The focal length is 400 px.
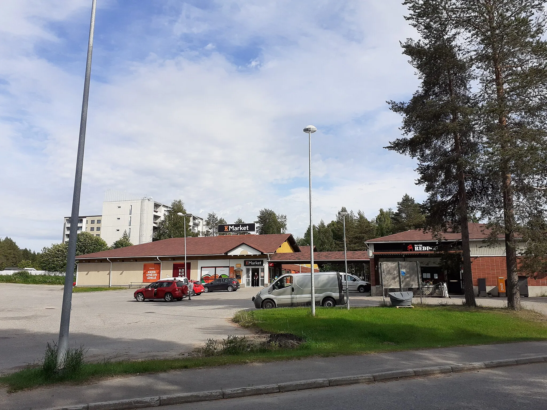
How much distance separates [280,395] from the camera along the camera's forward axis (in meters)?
6.65

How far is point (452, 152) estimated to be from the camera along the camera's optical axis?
19594 millimetres

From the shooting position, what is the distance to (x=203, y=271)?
4816cm

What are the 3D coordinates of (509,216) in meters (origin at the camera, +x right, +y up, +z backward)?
(9.91, -0.48, -16.75)

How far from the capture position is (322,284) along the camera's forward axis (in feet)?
68.1

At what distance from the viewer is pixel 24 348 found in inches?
455

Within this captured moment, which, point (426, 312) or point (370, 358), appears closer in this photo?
point (370, 358)

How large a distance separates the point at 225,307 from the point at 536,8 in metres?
21.3

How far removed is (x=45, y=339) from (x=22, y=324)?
16.7ft

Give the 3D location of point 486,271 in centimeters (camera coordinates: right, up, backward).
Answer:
(1662, -515, -3106)

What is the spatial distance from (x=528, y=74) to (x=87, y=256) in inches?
2091

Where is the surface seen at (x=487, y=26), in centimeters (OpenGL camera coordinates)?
(970, 812, -1809)

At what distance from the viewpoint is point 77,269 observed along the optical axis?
5375 cm

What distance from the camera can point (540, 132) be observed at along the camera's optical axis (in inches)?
638

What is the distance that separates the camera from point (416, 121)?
19672 millimetres

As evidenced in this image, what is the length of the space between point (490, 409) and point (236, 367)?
4.61 meters

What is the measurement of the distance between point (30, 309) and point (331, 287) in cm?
1765

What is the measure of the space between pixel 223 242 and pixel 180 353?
4390 centimetres

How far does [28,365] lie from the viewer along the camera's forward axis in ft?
29.6

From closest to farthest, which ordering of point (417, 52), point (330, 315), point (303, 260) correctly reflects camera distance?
point (330, 315) → point (417, 52) → point (303, 260)

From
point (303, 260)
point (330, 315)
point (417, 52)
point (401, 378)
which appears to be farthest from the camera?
point (303, 260)

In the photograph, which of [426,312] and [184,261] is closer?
[426,312]

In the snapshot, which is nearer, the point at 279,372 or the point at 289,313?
the point at 279,372
